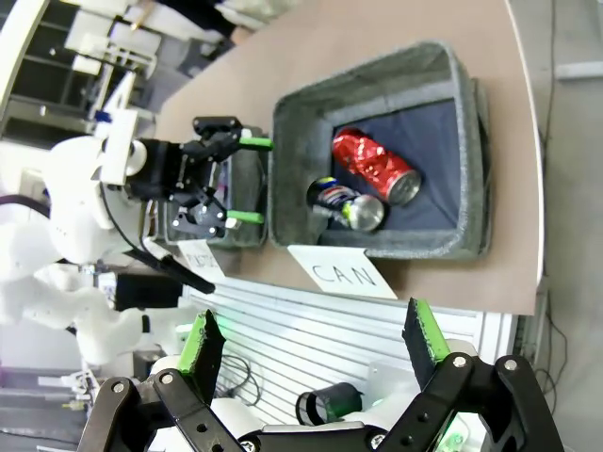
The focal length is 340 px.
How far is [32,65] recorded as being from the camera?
12.453ft

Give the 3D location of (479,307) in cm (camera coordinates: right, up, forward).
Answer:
(19.8, -8.3, 34.3)

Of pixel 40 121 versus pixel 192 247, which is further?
pixel 40 121

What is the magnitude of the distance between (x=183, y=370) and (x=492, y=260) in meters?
0.341

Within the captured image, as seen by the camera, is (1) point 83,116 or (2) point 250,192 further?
(1) point 83,116

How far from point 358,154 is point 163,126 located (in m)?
0.975

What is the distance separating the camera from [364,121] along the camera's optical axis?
483 millimetres

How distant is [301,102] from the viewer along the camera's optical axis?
481 mm

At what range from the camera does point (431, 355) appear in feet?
0.340

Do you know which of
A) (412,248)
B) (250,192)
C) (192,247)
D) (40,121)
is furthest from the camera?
(40,121)

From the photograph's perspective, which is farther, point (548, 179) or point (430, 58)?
point (548, 179)

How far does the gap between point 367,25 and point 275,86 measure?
24.1 centimetres

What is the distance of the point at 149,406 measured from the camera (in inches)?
3.61

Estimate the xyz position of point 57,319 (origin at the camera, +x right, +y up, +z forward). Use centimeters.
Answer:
(-64.0, -22.8, 72.3)

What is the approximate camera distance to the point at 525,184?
31.7cm

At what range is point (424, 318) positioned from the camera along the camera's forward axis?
12.1 centimetres

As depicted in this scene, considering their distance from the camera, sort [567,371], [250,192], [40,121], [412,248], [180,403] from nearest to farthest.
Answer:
[180,403] < [412,248] < [250,192] < [567,371] < [40,121]

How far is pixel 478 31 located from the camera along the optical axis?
364mm

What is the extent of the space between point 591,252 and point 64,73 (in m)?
6.466

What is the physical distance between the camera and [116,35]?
3.813 meters

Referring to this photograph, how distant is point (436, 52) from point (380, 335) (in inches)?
18.13

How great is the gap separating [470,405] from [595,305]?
1041mm

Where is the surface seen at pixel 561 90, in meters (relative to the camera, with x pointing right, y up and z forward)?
(0.866, 0.475, 0.845)
